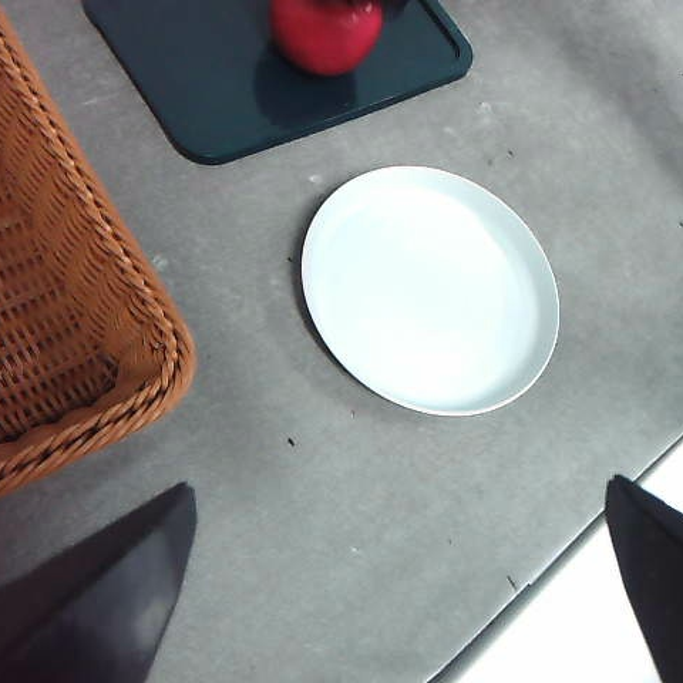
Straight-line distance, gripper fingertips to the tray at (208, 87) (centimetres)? About 41.7 centimeters straight-line.
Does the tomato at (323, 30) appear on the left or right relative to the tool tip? Left, judging by the image.
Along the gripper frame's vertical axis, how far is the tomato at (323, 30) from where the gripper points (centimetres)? The gripper should go 11.6 centimeters up.
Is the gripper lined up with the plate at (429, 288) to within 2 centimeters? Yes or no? No
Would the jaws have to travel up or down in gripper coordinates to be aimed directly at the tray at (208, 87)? It's up in the gripper's frame.
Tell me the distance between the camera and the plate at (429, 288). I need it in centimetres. 45.4 centimeters from the camera.
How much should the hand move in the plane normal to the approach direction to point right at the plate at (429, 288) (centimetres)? Move 1.7 centimeters right and 5.2 centimeters down.
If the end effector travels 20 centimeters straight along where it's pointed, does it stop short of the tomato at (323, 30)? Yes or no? Yes
